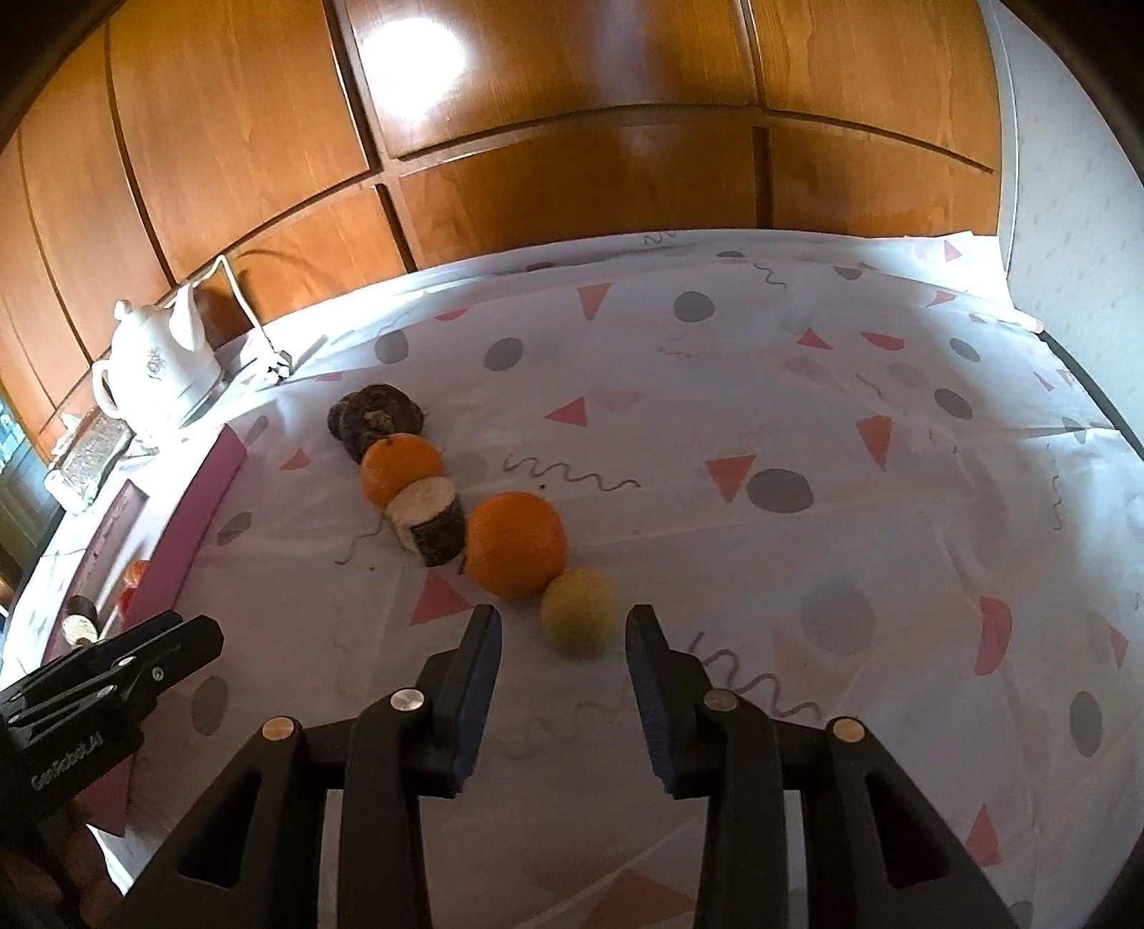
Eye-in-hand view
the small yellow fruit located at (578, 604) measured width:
2.5 cm
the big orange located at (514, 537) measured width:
3.5 cm
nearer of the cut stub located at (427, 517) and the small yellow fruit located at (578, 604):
the small yellow fruit
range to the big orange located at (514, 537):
14.7 cm
